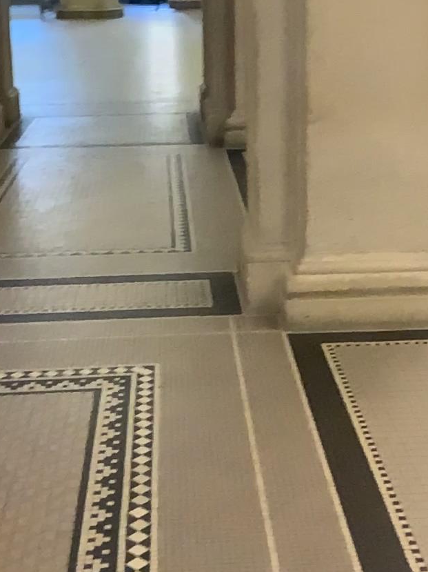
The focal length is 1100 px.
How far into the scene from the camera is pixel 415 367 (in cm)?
401

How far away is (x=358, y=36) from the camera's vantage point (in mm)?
4161

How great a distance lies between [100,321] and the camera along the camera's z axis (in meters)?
4.51

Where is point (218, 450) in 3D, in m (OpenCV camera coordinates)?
(0.02, 0.49, 3.39)

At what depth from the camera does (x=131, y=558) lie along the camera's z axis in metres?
2.83

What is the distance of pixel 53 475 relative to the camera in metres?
3.26

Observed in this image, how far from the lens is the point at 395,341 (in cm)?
425

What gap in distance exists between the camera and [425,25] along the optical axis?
415 centimetres

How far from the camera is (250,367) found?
158 inches

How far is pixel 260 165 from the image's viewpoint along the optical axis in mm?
4649

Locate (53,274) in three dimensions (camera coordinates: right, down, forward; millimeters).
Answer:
(-712, -55, 4931)

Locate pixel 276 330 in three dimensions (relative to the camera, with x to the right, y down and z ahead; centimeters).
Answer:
(24, 18, 436)
